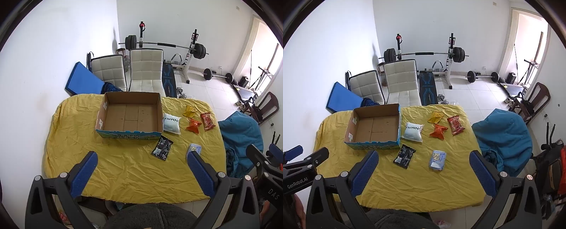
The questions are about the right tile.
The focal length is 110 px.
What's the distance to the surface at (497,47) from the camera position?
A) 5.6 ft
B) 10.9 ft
A

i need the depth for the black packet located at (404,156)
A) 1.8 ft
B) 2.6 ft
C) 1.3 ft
A

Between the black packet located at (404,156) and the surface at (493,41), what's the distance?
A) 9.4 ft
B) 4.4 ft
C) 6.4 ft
A

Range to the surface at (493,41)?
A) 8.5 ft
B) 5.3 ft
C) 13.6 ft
B

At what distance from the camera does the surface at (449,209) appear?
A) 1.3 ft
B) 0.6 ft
A

